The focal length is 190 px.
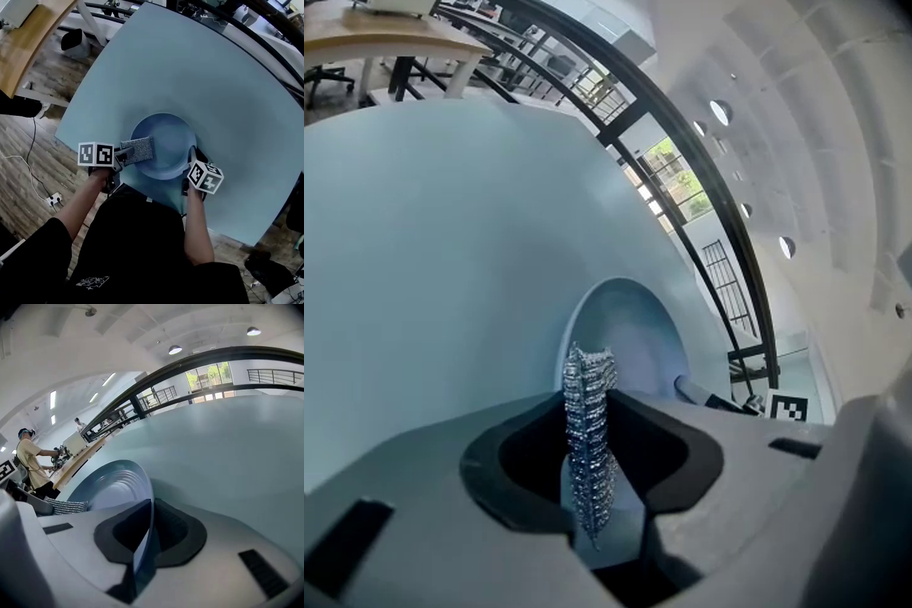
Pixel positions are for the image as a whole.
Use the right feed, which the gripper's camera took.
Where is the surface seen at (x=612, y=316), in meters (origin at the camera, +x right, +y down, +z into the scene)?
(0.005, 0.015, 0.220)

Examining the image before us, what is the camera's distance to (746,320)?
447.0cm

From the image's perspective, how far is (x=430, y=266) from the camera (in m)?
0.092

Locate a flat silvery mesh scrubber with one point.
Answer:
(586, 432)

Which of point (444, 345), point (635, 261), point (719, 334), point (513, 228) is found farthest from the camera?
point (719, 334)

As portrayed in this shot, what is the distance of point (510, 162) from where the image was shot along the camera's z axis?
0.585ft

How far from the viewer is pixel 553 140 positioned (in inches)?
10.79

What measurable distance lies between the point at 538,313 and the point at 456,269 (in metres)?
0.074

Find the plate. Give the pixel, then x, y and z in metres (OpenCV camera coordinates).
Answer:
[630,338], at (0.030, 0.044, 0.245)

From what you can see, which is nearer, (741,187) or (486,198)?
(486,198)

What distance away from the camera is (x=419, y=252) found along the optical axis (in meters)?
0.087

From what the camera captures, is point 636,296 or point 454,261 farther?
point 636,296

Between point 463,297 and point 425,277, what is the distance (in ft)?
0.097

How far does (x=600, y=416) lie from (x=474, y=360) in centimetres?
8.6

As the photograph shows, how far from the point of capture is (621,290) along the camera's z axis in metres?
0.227

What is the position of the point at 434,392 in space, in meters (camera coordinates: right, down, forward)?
(-0.097, 0.053, 0.077)

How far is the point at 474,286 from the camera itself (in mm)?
116

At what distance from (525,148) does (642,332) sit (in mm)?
315

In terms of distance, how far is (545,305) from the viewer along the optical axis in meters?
0.161
